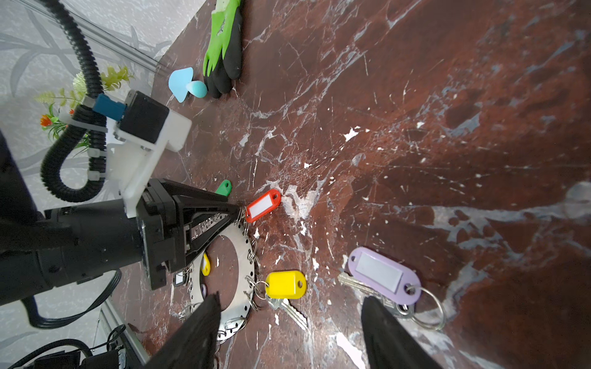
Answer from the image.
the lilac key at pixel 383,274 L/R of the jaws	right
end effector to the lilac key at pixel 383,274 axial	4.1cm
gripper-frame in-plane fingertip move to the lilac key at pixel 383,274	6.9cm to the right / 2.9cm down
